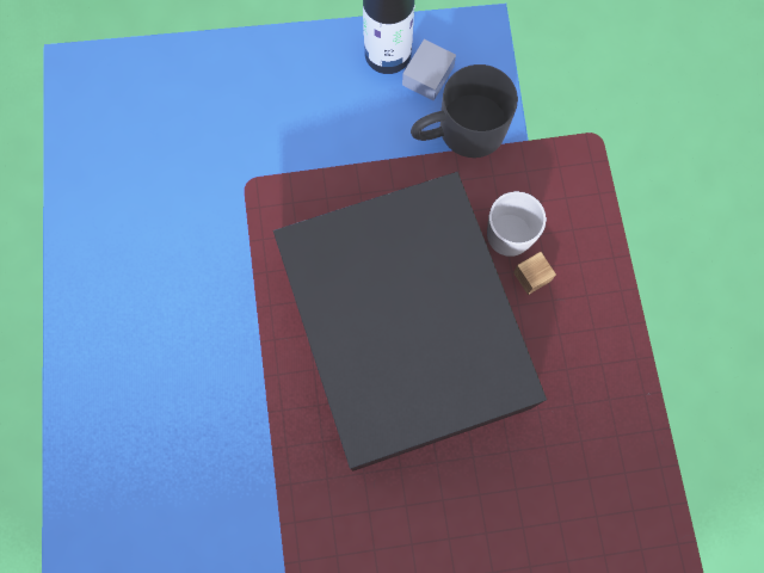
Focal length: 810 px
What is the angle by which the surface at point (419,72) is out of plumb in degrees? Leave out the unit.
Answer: 90
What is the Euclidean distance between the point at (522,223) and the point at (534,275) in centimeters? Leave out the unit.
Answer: 6.5
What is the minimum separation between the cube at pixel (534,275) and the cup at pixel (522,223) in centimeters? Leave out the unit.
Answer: 1.0
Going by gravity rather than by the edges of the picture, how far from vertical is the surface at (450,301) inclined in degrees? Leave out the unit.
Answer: 90
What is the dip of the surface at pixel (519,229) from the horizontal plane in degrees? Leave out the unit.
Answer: 0
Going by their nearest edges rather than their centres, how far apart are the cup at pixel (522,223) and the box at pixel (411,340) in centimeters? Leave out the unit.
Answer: 1.7
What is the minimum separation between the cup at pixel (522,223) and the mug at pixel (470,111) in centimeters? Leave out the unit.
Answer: 5.9
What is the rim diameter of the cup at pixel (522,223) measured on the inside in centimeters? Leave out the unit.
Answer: 4.9
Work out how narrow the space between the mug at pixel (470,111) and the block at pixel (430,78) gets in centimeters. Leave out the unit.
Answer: 1.5
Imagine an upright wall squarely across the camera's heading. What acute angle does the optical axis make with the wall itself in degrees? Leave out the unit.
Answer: 15
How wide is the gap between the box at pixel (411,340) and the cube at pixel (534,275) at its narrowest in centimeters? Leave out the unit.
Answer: 3.3
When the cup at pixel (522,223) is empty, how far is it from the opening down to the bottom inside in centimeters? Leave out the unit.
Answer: 4.8
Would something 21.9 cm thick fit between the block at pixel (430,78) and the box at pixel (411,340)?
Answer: Nope
